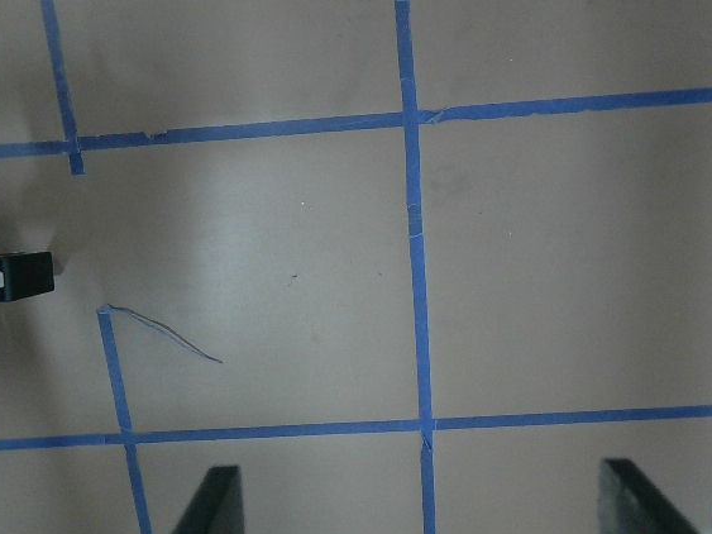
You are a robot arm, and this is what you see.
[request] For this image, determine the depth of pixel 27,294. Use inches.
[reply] 15.8 in
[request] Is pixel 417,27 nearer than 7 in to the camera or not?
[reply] no
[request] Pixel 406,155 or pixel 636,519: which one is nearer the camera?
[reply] pixel 636,519
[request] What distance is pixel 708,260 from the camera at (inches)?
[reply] 16.7 in
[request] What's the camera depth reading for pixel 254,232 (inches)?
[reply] 17.3 in
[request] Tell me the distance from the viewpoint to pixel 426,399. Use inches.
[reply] 18.4 in
